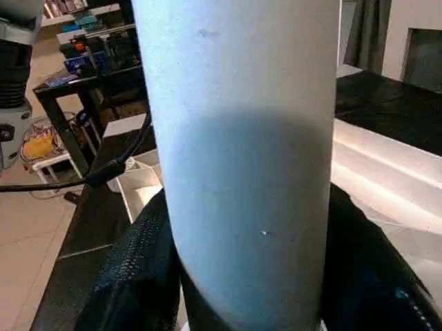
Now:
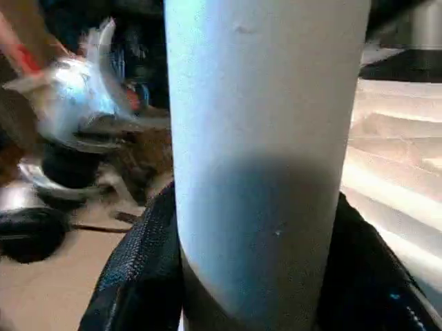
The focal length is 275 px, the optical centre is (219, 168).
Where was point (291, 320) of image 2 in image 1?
on the gripper
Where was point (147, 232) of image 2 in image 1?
on the gripper
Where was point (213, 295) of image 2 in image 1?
moved
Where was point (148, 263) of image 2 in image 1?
on the gripper
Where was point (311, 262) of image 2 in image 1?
on the gripper
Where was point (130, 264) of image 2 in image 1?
on the gripper
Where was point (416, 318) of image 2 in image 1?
on the gripper
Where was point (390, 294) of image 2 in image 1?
on the gripper
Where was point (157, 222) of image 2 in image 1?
on the gripper
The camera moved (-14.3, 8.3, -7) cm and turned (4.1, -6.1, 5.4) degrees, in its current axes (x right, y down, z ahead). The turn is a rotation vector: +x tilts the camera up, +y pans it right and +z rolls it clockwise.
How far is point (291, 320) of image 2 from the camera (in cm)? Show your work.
Match in image 1: it moves with the camera, so can't triangulate
Estimated depth: about 7.2 cm
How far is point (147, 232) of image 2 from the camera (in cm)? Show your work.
Match in image 1: it moves with the camera, so can't triangulate
Estimated depth: about 6.9 cm
